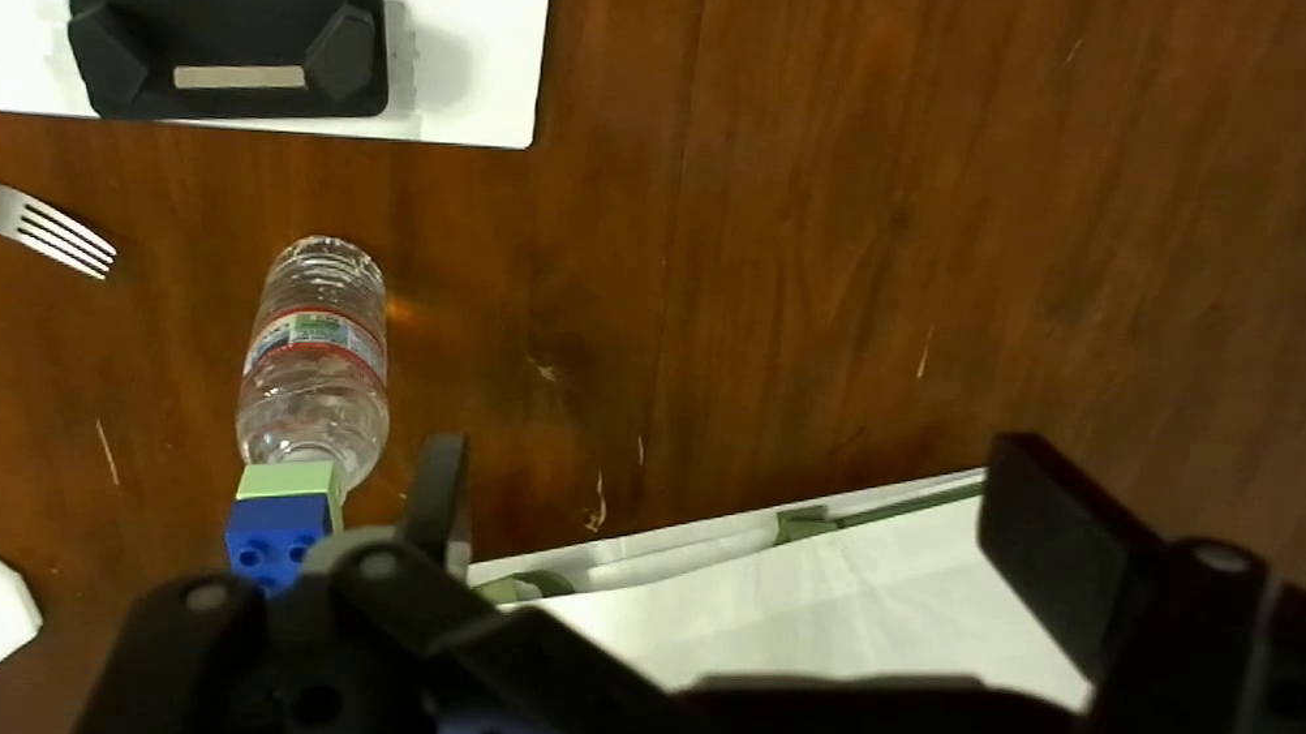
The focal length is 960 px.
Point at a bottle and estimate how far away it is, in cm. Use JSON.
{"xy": [314, 372], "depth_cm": 38.0}
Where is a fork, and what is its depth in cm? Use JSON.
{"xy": [7, 211], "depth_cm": 47.7}
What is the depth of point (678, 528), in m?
0.649
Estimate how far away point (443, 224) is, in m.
0.520
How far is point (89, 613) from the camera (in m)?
0.607
